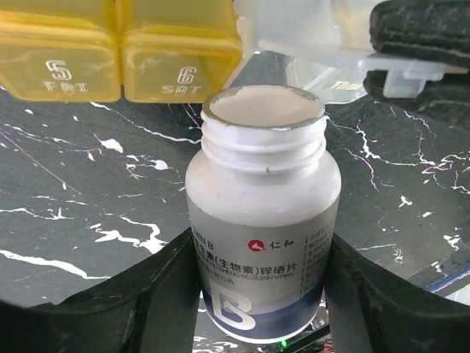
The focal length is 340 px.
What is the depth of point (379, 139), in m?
0.177
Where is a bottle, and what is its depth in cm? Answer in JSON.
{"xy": [264, 177], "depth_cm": 9.0}
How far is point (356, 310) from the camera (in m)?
0.074
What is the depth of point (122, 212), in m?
0.169
